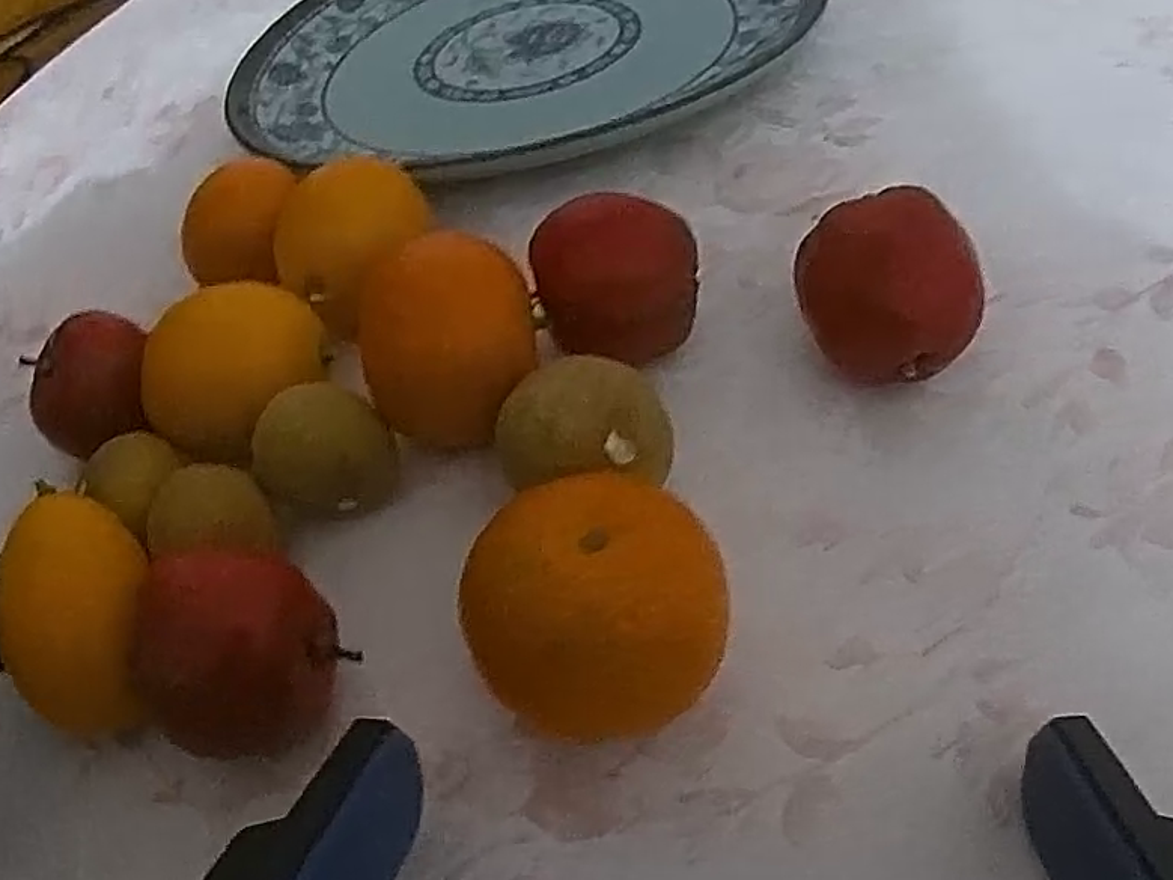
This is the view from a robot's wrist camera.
1. Do you know how wide the orange at (594, 609) is? (in meters)
Best guess: 0.034 m.
2. The blue-patterned plate and the orange at (594, 609): which one is nearer to the camera?
The orange is closest.
